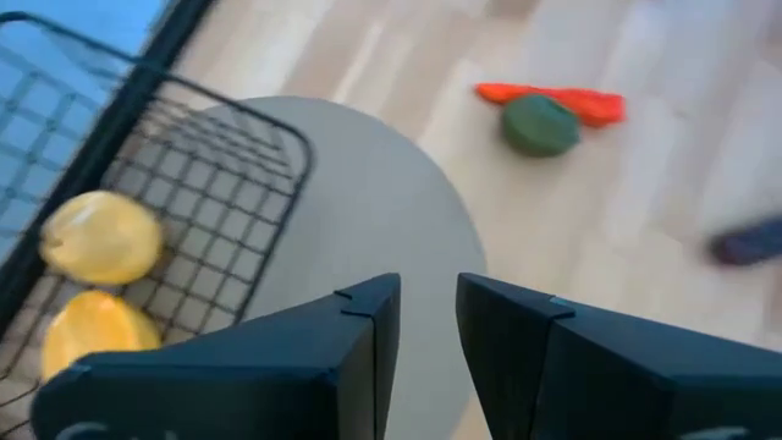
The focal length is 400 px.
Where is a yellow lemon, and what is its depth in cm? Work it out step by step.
Location: (102, 234)
Opposite edges: (81, 280), (123, 196)
Apparent size = sqrt((123 - 81)^2 + (280 - 196)^2) = 94 px
Real size: about 7.0 cm
Depth = focal length * real size / apparent size = 400 * 7.0 / 94 = 29.8 cm
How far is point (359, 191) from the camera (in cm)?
37.6
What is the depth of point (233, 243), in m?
0.360
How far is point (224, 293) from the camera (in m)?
0.352
